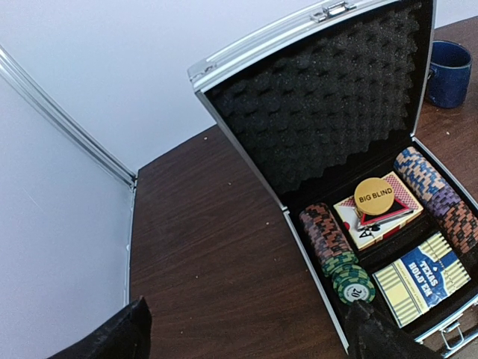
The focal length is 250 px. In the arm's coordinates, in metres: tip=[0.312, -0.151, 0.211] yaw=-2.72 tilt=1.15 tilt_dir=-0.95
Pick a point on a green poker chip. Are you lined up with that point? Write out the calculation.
Green poker chip: at (357, 288)
Going straight down, the gripper lands at: (321, 340)
Offset right in the image ≈ 0.048 m
Offset up in the image ≈ 0.045 m
Image right, in the arm's axes = (cos(yaw), sin(yaw)) = (cos(-2.72), sin(-2.72)) = (-0.912, -0.409)
Image up, in the arm's axes = (-sin(yaw), cos(yaw)) = (0.409, -0.912)
Move = offset right · image right + offset up · image up = 0.048 · (-0.912, -0.409) + 0.045 · (0.409, -0.912) = (-0.025, -0.061) m
Target = tip + move = (0.312, -0.151) + (-0.025, -0.061) = (0.287, -0.212) m
Distance to move = √((-0.025)² + (-0.061)²) = 0.066 m
Lined up (within 0.02 m)? 0.066 ≥ 0.02, so no
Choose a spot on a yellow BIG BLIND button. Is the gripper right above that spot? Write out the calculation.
Yellow BIG BLIND button: at (374, 196)
Going straight down, the gripper lands at: (321, 340)
Offset right in the image ≈ 0.090 m
Offset up in the image ≈ 0.138 m
Image right, in the arm's axes = (cos(yaw), sin(yaw)) = (cos(-2.72), sin(-2.72)) = (-0.912, -0.409)
Image up, in the arm's axes = (-sin(yaw), cos(yaw)) = (0.409, -0.912)
Move = offset right · image right + offset up · image up = 0.090 · (-0.912, -0.409) + 0.138 · (0.409, -0.912) = (-0.026, -0.163) m
Target = tip + move = (0.312, -0.151) + (-0.026, -0.163) = (0.286, -0.314) m
Distance to move = √((-0.026)² + (-0.163)²) = 0.165 m
Lined up (within 0.02 m)? 0.165 ≥ 0.02, so no
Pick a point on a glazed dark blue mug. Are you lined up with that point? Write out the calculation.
Glazed dark blue mug: at (445, 96)
Going straight down, the gripper lands at: (321, 340)
Offset right in the image ≈ 0.269 m
Offset up in the image ≈ 0.275 m
Image right, in the arm's axes = (cos(yaw), sin(yaw)) = (cos(-2.72), sin(-2.72)) = (-0.912, -0.409)
Image up, in the arm's axes = (-sin(yaw), cos(yaw)) = (0.409, -0.912)
Move = offset right · image right + offset up · image up = 0.269 · (-0.912, -0.409) + 0.275 · (0.409, -0.912) = (-0.133, -0.361) m
Target = tip + move = (0.312, -0.151) + (-0.133, -0.361) = (0.179, -0.512) m
Distance to move = √((-0.133)² + (-0.361)²) = 0.385 m
Lined up (within 0.02 m)? 0.385 ≥ 0.02, so no
